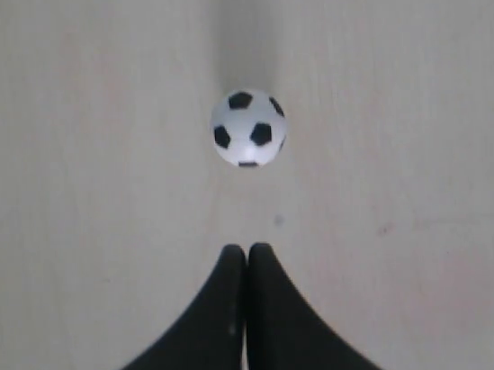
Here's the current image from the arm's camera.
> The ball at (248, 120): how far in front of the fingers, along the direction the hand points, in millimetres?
78 millimetres along the approach axis.
